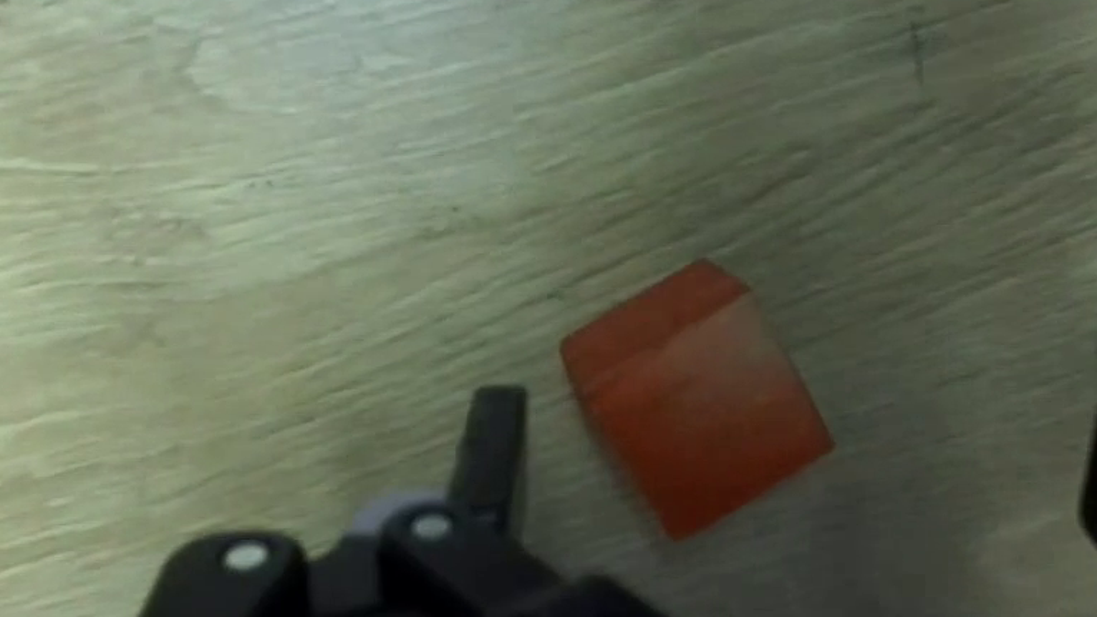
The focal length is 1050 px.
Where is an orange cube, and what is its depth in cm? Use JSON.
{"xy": [702, 414], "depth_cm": 20.3}
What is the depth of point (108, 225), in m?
0.22
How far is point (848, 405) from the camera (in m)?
0.25
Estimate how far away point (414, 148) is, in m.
0.22
